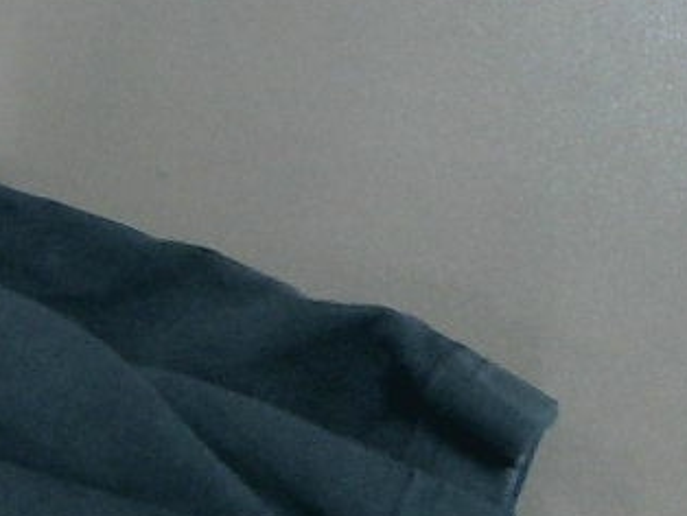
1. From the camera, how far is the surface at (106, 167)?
22.9cm
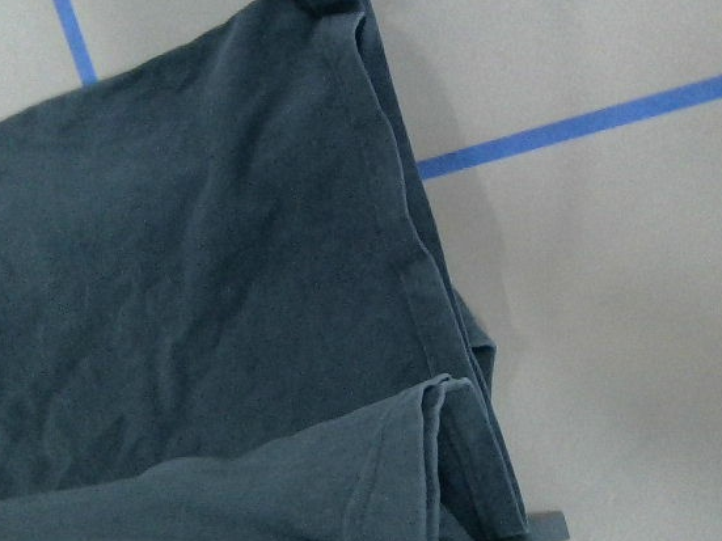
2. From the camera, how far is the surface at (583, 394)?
31.1cm
